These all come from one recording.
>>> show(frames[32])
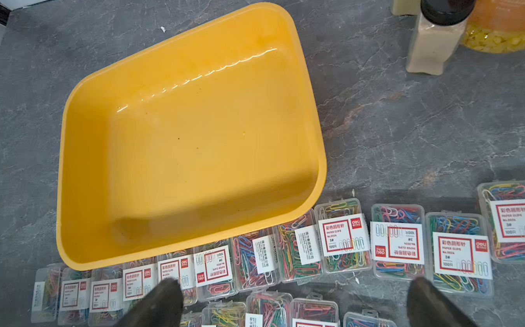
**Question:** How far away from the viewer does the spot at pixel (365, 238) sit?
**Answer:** approx. 26.9 cm

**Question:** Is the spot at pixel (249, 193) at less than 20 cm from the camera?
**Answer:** no

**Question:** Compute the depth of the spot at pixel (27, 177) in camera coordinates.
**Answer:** approx. 53.0 cm

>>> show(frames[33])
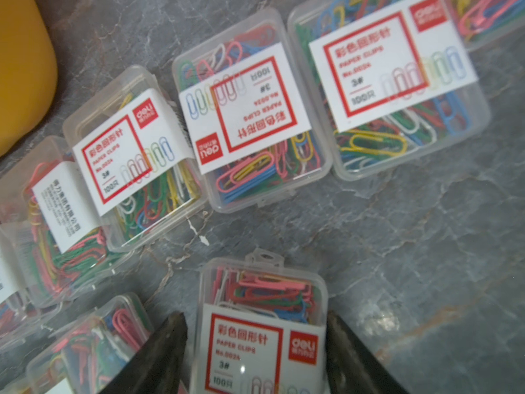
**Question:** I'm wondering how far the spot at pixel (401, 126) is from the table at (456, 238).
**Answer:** approx. 5.5 cm

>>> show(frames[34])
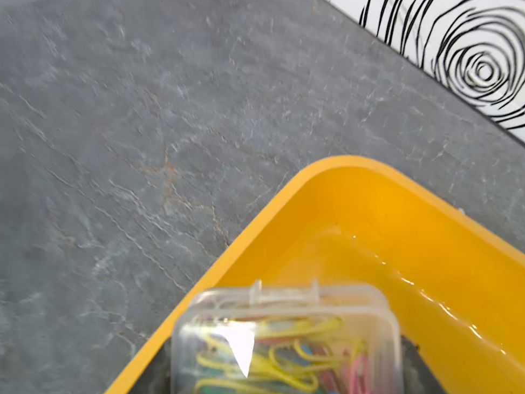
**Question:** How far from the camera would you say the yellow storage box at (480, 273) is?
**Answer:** approx. 22.1 cm

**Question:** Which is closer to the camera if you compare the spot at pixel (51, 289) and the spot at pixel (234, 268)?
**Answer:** the spot at pixel (234, 268)

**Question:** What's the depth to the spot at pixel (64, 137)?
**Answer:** approx. 30.8 cm

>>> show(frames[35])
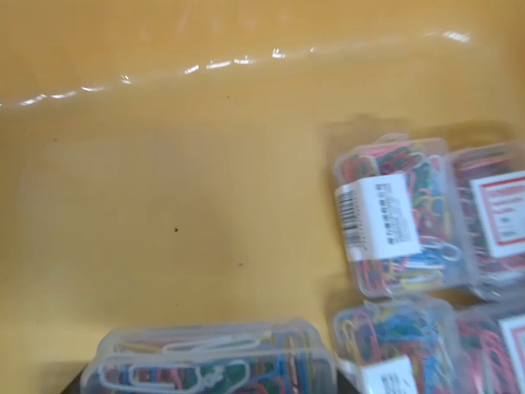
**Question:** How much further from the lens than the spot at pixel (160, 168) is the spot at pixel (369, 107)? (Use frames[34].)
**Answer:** approx. 5.3 cm

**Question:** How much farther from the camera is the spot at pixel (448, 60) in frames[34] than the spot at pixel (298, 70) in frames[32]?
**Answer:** 11.4 cm

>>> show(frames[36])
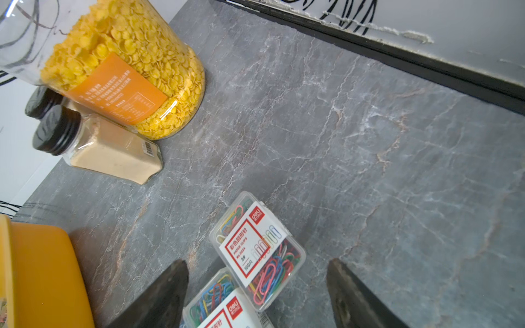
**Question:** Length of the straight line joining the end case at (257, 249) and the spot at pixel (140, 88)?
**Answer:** approx. 18.3 cm

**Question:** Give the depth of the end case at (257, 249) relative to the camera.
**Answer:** approx. 13.7 cm

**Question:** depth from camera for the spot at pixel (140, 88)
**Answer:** approx. 18.6 cm

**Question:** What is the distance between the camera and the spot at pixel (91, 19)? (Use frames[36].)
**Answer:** approx. 15.3 cm

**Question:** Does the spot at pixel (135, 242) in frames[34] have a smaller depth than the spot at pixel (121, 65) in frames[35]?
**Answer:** no

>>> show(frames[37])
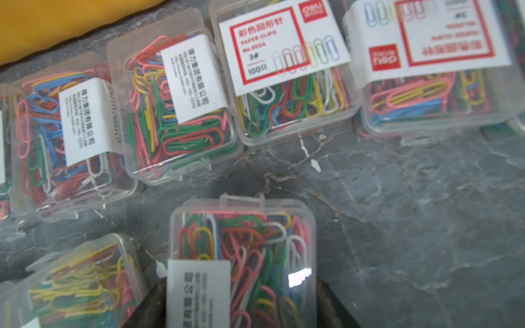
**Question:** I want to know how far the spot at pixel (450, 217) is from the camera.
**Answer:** approx. 10.7 cm

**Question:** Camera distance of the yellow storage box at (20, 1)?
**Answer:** approx. 9.7 cm

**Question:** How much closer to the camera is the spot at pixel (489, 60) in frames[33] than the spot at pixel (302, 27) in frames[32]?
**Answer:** 26.4 cm

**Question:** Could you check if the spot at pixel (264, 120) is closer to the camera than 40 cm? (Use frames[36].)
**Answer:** yes

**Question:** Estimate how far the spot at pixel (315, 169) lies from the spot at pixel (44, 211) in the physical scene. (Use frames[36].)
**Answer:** approx. 48.0 cm

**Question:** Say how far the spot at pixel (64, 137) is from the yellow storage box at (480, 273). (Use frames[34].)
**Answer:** approx. 32.3 cm

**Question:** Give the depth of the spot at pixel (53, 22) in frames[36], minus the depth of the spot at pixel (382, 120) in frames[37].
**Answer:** 20.6 cm

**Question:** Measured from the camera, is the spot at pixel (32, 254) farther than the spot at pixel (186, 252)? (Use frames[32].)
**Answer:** yes

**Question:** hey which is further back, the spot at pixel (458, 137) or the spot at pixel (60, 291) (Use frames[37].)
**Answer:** the spot at pixel (458, 137)

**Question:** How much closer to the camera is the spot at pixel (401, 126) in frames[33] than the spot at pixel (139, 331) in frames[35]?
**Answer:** 5.2 cm

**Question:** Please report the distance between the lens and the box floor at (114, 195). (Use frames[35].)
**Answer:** approx. 14.2 cm

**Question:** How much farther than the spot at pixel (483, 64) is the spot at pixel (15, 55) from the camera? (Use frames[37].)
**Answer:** approx. 3.3 cm

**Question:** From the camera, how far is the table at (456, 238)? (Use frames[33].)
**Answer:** approx. 9.9 cm

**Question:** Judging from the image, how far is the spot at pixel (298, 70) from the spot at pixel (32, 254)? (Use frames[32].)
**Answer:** approx. 51.6 cm

